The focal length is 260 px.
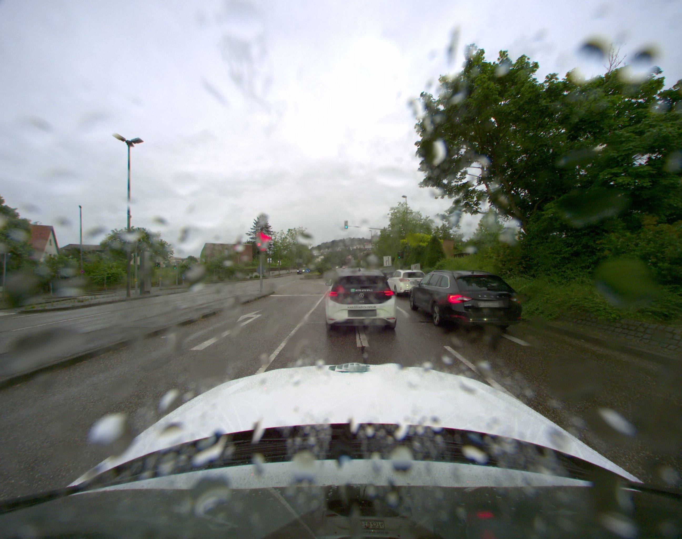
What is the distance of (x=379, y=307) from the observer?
593cm

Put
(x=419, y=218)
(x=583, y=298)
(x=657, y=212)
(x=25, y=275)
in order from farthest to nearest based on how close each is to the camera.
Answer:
(x=419, y=218) → (x=25, y=275) → (x=657, y=212) → (x=583, y=298)

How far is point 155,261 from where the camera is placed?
25.8 metres

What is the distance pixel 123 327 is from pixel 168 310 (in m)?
4.04

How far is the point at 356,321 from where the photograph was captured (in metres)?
5.94

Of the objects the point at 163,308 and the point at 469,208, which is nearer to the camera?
the point at 163,308

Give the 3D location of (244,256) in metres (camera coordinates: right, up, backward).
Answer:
(-31.18, 3.47, -78.89)

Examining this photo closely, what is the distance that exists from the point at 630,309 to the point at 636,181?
3510mm

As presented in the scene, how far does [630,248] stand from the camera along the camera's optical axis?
671 cm

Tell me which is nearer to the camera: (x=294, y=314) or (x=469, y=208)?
(x=294, y=314)

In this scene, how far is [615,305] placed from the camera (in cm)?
591

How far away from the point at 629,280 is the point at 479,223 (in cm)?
4561

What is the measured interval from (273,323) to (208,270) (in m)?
39.6

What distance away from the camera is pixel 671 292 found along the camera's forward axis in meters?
5.70

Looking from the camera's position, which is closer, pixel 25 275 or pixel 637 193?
pixel 637 193

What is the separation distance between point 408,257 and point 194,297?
77.0 ft

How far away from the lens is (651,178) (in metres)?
6.94

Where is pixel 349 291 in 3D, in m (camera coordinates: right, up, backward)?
(0.08, -0.54, -6.00)

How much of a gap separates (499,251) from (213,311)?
11765mm

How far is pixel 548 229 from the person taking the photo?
9259 mm

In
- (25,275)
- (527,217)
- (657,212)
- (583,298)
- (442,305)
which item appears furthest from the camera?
(25,275)

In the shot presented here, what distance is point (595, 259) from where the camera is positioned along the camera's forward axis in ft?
25.5

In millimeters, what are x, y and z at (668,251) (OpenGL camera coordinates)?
(7545, 382, -5967)
